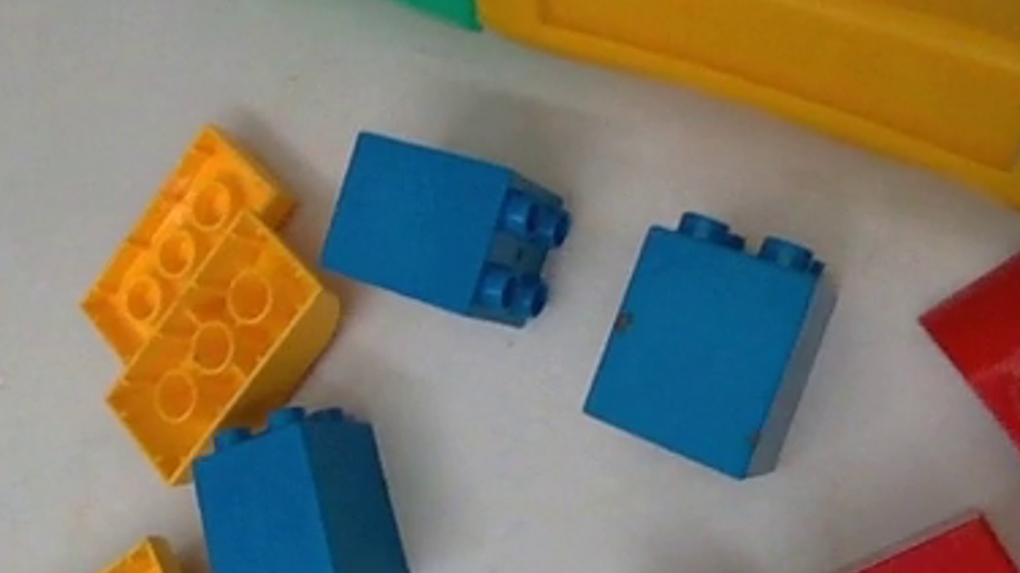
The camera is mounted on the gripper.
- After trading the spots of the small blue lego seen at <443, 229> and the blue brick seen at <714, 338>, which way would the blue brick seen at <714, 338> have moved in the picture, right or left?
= left
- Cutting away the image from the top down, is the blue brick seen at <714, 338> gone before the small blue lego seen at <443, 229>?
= no
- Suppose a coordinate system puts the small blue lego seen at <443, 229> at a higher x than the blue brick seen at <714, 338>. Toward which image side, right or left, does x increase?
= left
